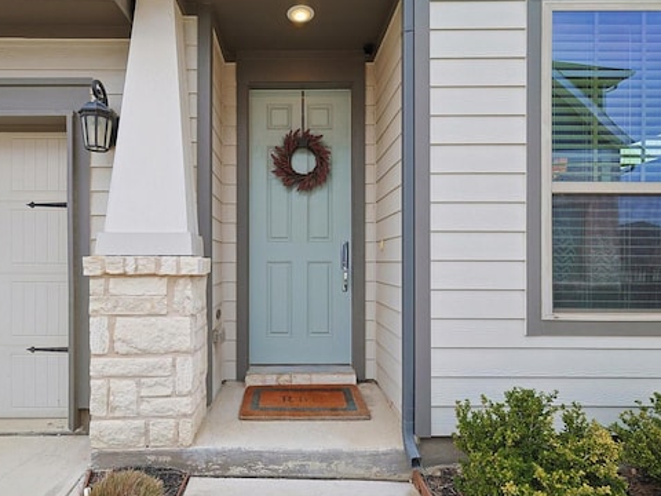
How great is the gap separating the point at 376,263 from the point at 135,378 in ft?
6.00

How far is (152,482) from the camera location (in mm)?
1903

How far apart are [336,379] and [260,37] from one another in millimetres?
2439

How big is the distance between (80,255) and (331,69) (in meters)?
2.17

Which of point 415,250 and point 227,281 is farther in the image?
point 227,281

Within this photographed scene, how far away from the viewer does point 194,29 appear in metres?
2.66

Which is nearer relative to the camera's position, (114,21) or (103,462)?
(103,462)

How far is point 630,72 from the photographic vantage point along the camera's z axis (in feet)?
8.57

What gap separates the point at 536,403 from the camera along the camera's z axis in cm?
197

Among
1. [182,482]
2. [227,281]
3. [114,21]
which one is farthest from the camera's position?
[227,281]

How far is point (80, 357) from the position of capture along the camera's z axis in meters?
2.64

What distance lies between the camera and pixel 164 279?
2.23 m

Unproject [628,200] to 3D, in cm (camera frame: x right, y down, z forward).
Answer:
(158, -25, 258)

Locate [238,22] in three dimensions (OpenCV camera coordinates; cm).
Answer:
(-60, -144, 289)

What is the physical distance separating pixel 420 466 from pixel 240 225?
1.96 meters

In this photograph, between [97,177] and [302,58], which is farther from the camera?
[302,58]

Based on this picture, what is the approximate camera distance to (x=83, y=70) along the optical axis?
2.69m

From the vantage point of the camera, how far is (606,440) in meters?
1.78

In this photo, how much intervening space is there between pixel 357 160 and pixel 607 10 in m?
1.62

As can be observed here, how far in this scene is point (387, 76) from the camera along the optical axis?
2985 mm

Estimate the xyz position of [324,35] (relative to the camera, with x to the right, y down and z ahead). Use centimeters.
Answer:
(-5, -144, 311)

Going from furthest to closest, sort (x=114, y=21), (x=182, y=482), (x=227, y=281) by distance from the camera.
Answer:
(x=227, y=281)
(x=114, y=21)
(x=182, y=482)

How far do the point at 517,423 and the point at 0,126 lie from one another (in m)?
3.35
